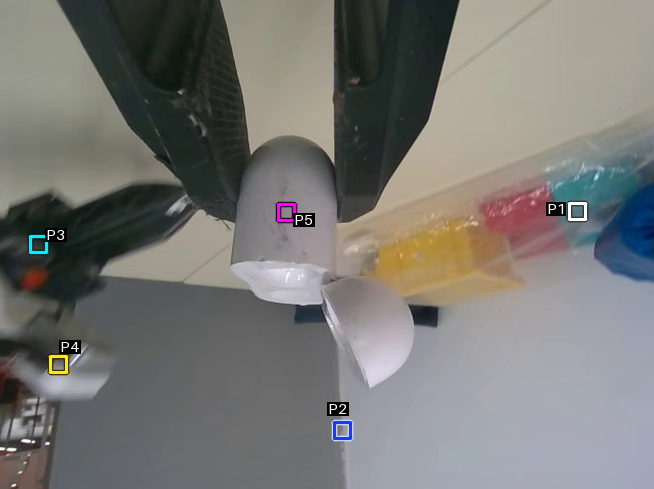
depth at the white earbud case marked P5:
7.6 centimetres
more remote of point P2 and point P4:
point P2
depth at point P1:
38.8 centimetres
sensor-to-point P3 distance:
19.7 centimetres
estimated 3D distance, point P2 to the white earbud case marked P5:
91.6 centimetres
